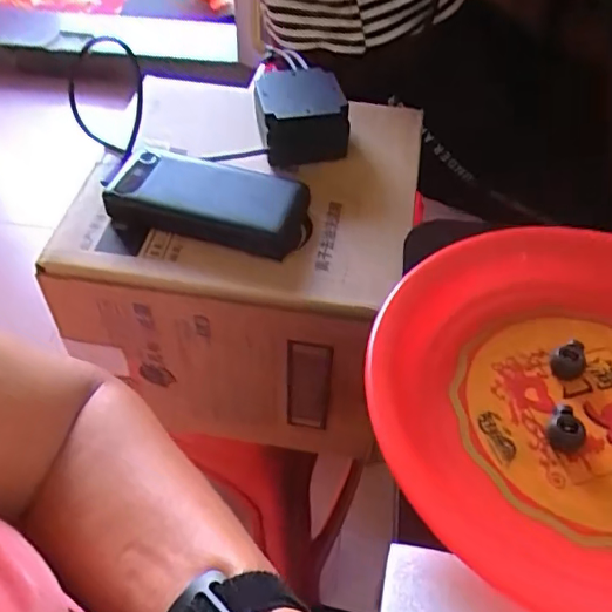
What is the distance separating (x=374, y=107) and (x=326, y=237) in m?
0.171

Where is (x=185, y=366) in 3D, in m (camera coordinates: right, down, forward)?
(-0.104, 0.052, 0.563)

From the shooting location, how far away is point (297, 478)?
0.672 m

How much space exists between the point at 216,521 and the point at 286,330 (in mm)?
227

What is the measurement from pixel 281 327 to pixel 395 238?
118 mm

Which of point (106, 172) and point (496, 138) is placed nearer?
point (106, 172)

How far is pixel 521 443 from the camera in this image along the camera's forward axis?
0.318 metres

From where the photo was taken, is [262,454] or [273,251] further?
[262,454]

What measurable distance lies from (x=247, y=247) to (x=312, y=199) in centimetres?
8.3

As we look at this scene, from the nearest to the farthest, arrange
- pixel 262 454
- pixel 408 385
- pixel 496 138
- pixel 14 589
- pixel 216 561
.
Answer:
pixel 14 589 → pixel 216 561 → pixel 408 385 → pixel 262 454 → pixel 496 138

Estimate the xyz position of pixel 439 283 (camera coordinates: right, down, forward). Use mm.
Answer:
(76, -13, 373)

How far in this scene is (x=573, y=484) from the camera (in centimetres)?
30.6

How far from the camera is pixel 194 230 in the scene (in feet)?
1.657

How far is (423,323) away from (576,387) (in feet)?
0.280

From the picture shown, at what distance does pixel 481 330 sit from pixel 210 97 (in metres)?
0.403

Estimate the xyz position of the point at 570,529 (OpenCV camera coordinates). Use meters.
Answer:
(0.119, 0.100, 0.293)

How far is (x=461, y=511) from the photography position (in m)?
0.280

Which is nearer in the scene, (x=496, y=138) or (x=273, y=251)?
(x=273, y=251)

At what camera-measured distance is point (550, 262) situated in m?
0.395

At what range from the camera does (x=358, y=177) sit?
1.786 feet

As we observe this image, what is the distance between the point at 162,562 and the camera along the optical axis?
26.8 cm

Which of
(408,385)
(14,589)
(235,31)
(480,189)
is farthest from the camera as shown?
(235,31)

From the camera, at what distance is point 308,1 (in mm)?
705
